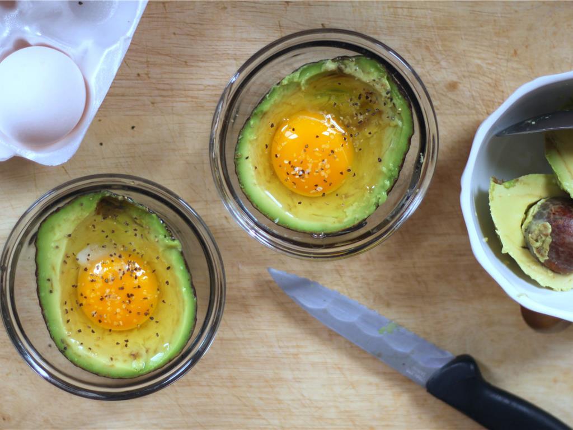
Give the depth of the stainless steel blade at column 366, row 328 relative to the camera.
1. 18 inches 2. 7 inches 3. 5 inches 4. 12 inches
1.
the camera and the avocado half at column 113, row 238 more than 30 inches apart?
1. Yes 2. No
2.
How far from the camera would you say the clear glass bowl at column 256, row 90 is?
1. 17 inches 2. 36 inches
1.
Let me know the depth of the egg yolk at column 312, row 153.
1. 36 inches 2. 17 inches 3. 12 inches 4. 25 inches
2.
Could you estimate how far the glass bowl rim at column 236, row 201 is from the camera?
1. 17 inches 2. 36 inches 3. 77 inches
1.
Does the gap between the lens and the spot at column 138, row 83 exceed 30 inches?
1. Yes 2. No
2.
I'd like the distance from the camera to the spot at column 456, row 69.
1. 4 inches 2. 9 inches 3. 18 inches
3.
